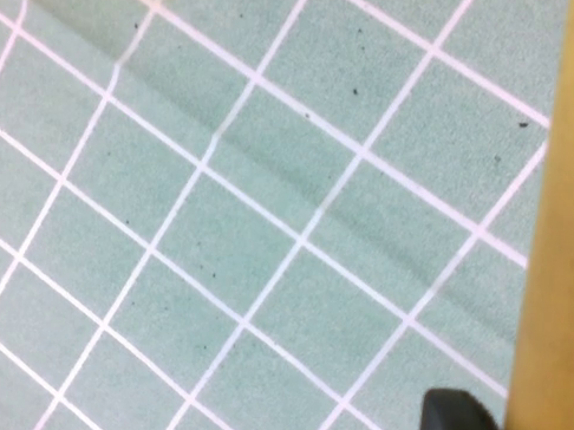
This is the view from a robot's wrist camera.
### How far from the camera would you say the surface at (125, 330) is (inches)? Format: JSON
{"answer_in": 11.4}

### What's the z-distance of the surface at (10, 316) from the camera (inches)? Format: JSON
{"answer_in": 12.0}

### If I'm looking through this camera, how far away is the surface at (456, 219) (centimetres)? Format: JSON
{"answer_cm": 24.9}

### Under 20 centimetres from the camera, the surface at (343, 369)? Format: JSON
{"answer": false}

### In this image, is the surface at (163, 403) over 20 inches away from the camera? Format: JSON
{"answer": false}

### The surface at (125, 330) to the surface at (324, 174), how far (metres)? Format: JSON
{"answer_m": 0.105}

